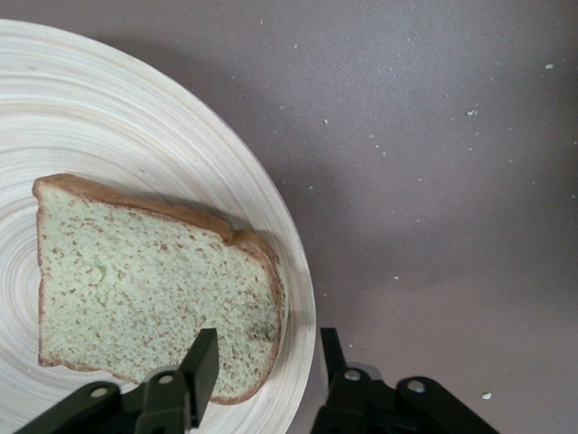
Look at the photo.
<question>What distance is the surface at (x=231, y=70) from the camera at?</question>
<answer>195 millimetres.</answer>
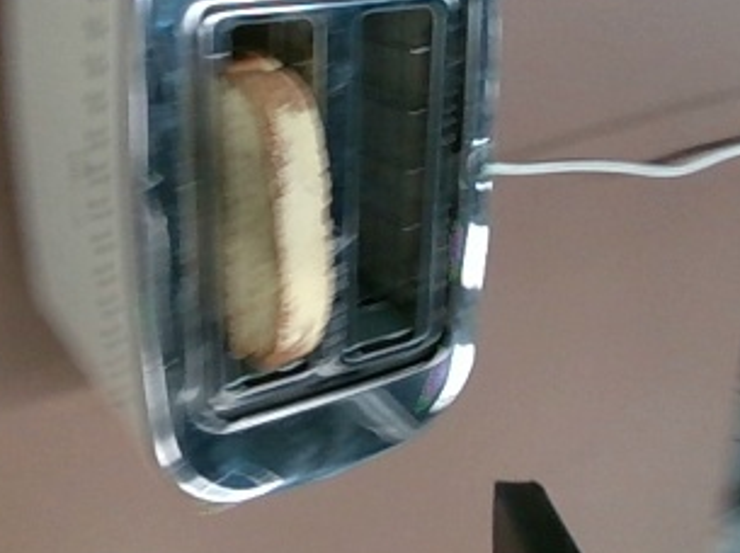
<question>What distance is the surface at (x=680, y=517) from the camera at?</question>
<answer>931 millimetres.</answer>
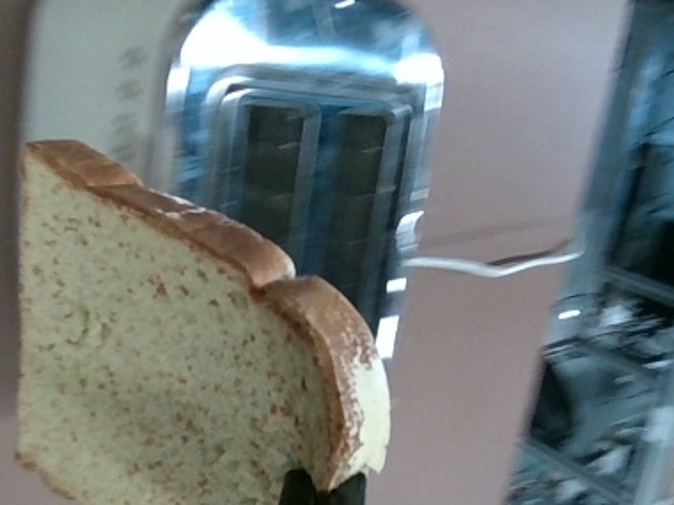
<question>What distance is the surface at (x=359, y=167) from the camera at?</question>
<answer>335 millimetres.</answer>
